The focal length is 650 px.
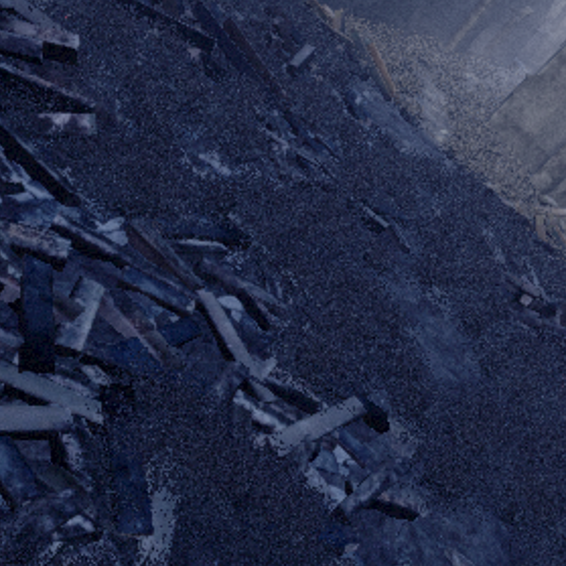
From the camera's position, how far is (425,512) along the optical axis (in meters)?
6.02

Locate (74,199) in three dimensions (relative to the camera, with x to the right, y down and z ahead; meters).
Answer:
(-1.89, -0.72, 6.31)

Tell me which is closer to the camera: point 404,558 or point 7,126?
point 404,558

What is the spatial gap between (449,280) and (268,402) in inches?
190

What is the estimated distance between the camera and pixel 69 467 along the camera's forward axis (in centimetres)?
425

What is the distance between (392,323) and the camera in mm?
7641

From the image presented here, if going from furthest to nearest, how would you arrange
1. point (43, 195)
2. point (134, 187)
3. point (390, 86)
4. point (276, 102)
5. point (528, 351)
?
point (390, 86)
point (276, 102)
point (528, 351)
point (134, 187)
point (43, 195)

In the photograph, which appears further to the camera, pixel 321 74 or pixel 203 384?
pixel 321 74

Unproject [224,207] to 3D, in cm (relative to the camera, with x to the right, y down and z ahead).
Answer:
(-61, -78, 737)

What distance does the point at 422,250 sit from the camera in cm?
993

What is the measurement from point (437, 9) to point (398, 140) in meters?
12.6

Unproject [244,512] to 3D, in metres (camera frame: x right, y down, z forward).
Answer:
(-0.27, 1.69, 4.63)

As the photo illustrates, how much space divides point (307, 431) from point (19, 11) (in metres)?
5.63

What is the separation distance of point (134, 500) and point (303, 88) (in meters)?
9.47

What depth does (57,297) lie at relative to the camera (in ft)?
17.2

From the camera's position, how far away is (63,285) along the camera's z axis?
5639mm

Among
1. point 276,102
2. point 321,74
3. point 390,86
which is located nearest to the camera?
point 276,102

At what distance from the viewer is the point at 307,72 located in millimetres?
13551

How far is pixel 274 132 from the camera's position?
10526 mm

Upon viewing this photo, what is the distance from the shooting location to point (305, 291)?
24.2 feet

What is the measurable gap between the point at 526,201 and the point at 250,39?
8446 millimetres

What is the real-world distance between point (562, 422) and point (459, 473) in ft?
10.1

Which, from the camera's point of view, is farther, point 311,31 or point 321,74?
point 311,31
